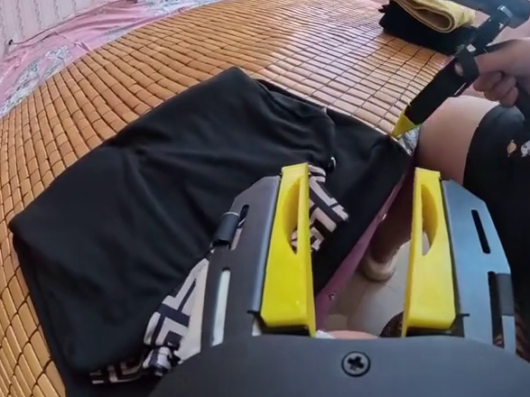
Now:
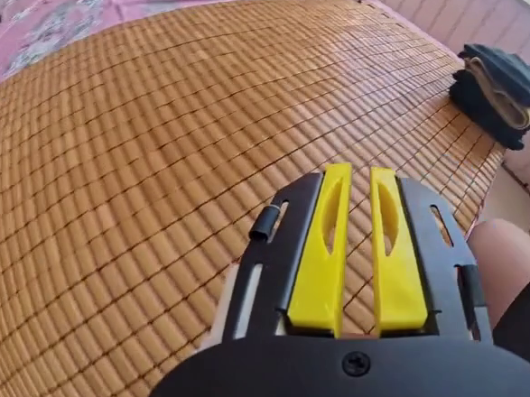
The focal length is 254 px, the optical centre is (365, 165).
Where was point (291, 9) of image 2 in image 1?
[228, 6]
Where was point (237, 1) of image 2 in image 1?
[182, 12]
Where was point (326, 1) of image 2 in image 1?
out of view
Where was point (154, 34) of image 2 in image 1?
[117, 49]
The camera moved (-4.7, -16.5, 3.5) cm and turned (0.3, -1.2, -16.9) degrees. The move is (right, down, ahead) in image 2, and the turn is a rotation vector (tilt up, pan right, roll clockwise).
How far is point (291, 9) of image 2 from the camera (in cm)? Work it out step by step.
Match in image 1: (228, 6)
Lens distortion: too large to triangulate
Depth by eye ≈ 62.6 cm
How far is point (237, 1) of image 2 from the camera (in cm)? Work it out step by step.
Match in image 1: (182, 12)
Lens distortion: too large to triangulate
Depth by eye ≈ 55.8 cm
